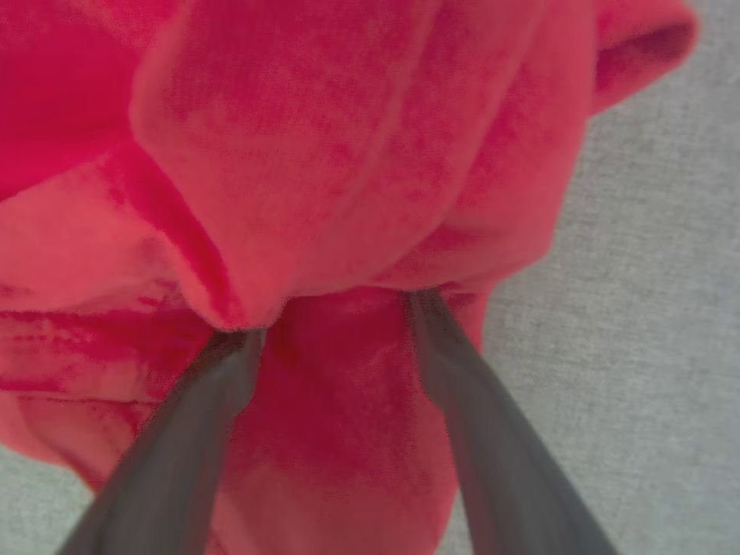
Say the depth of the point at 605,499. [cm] roughly 11.5 cm
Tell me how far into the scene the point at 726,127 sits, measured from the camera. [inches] roughly 3.4 in
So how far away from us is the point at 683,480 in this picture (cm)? roughly 11.4 cm
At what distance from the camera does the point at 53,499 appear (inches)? roughly 5.3 in
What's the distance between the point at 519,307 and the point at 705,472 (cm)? roughly 8.2 cm
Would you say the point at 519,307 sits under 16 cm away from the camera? yes
